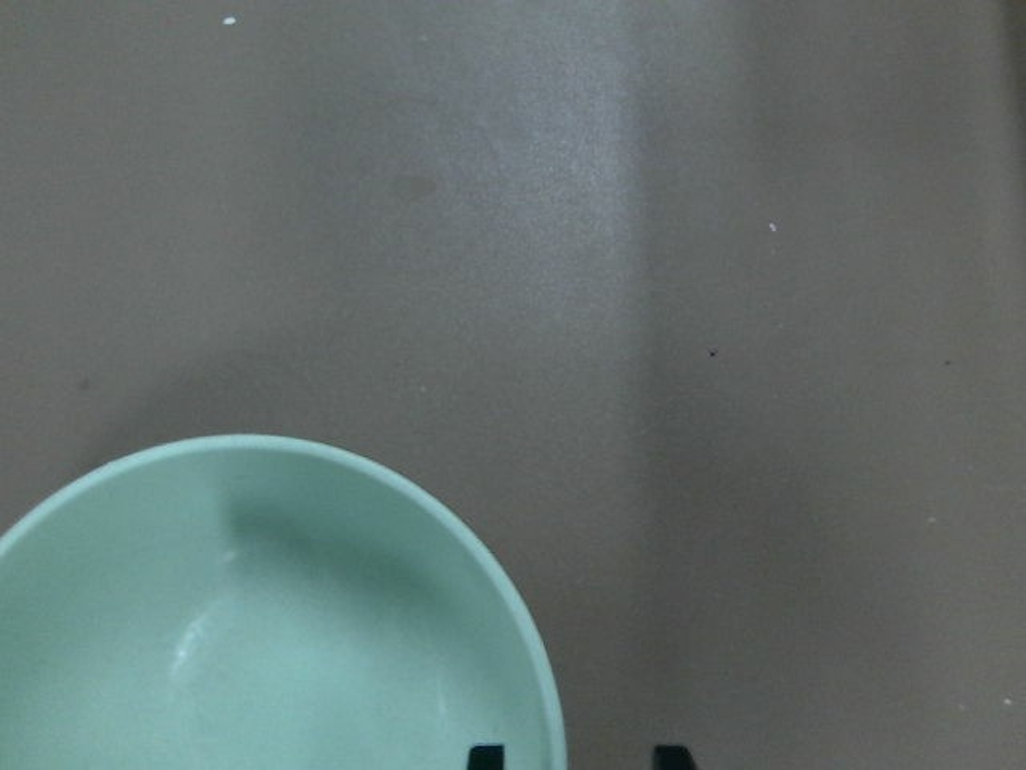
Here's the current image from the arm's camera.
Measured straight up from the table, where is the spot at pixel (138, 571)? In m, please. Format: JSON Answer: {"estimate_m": 0.024}
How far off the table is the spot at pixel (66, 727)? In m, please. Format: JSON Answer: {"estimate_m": 0.022}
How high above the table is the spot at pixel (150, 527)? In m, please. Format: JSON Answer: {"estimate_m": 0.033}
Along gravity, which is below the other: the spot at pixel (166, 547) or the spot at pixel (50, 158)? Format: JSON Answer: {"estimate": "spot at pixel (50, 158)"}
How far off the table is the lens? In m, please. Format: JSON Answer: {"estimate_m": 0.215}
